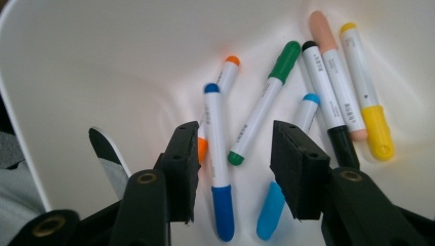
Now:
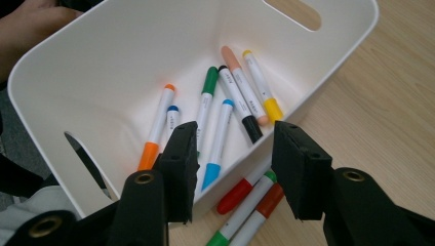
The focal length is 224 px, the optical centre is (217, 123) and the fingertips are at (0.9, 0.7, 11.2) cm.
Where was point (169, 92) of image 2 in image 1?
[232, 67]
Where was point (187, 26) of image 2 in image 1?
out of view
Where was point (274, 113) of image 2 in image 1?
[378, 128]
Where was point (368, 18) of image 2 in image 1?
out of view
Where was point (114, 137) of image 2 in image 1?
[150, 122]
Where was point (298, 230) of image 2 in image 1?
out of view
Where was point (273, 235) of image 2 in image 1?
out of view
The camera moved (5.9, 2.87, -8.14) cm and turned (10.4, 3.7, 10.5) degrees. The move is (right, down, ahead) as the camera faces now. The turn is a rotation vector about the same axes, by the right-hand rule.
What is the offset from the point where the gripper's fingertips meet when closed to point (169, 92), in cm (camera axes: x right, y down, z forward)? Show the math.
Same point in image 1: (232, 67)
Lens distortion: small
Without the rotation = (232, 67) rotated by (-10.4, -3.7, -10.5) degrees = (211, 108)
Disparity in x = 211 − 169 = 42 px
Pixels from centre = 211 − 217 = -6 px
Depth = (focal length × move right − pixels from centre × move ahead) ÷ disparity = (224 × 5.9 − (-6) × (-8.14)) ÷ 42 = (1321.6 − 48.84) ÷ 42 = 1272.76 ÷ 42 = 30.3 cm
Right of the camera = (x − centre x) × depth ÷ focal length = (169 − 217) × 30.3 ÷ 224 = -6.5 cm
Down from the camera = (y − centre y) × depth ÷ focal length = (92 − 123) × 30.3 ÷ 224 = -4.2 cm
From the fingertips = (right, down, depth) − fingertips = (-6.5, -4.2, 30.3) − (0.9, 0.7, 11.2) = (-7.4, -4.9, 19.1) cm
Between the fingers? no
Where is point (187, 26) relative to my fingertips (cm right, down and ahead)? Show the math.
Same point in image 1: out of view, so can't triangulate
Depth by eye ≈ 27.9 cm
Right of the camera = (x − centre x) × depth ÷ focal length = (187 − 217) × 27.9 ÷ 224 = -3.7 cm
Down from the camera = (y − centre y) × depth ÷ focal length = (26 − 123) × 27.9 ÷ 224 = -12.1 cm
From the fingertips = (right, down, depth) − fingertips = (-3.7, -12.1, 27.9) − (0.9, 0.7, 11.2) = (-4.6, -12.8, 16.7) cm
Between the fingers? no
